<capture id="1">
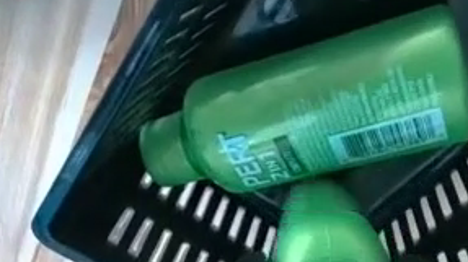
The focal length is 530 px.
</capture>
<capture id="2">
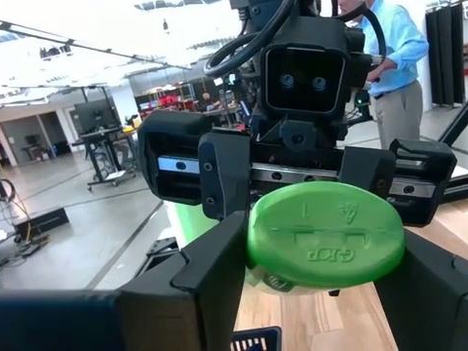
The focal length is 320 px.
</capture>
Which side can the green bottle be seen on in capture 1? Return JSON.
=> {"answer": "right"}
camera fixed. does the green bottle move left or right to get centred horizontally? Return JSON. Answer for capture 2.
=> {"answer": "left"}
